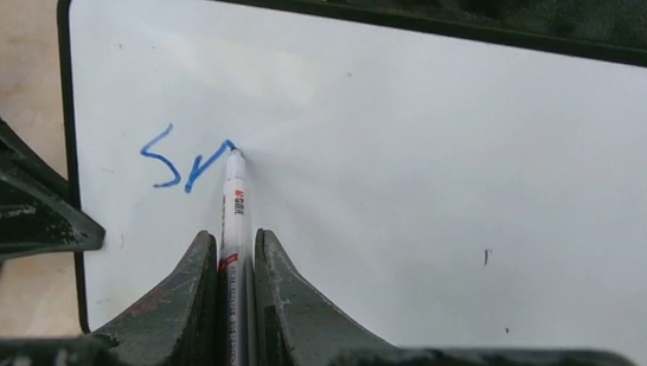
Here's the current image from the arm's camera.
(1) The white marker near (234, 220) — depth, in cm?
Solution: That's 15.4 cm.
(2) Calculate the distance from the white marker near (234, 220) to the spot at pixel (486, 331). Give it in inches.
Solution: Looks like 4.8 in.
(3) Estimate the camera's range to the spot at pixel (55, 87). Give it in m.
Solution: Depth: 0.404 m.
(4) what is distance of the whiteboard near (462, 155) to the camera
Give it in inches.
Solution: 7.6 in from the camera.
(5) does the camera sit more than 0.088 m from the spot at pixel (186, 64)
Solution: yes
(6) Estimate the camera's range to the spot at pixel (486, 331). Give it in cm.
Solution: The camera is 21.9 cm from the spot at pixel (486, 331).
